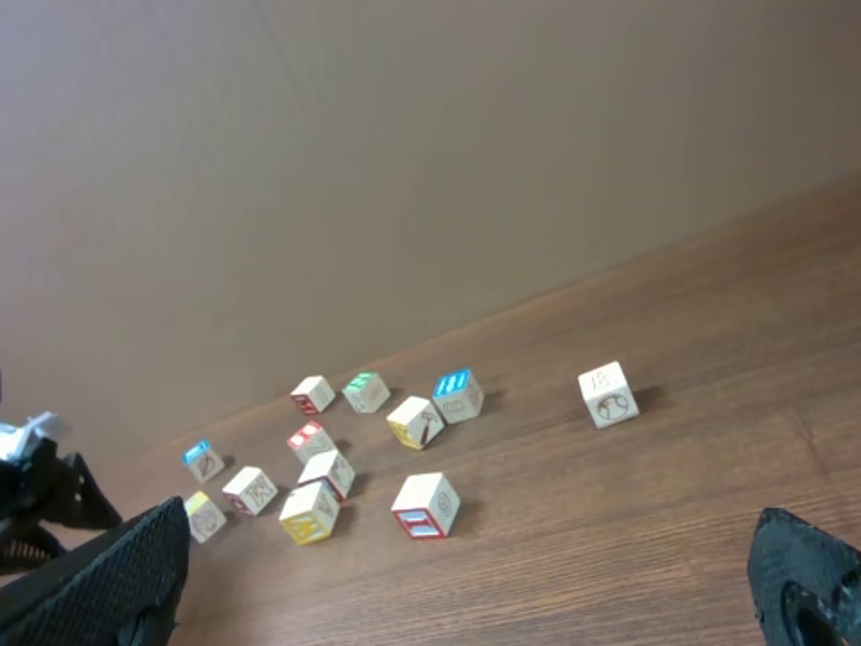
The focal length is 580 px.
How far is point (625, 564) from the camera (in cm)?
29.8
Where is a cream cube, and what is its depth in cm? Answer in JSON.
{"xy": [426, 508], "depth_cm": 36.5}
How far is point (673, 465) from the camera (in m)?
0.339
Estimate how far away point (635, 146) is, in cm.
55.8
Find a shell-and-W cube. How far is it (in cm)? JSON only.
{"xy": [417, 424], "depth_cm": 47.4}
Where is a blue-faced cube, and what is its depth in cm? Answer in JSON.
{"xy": [458, 393], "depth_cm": 47.3}
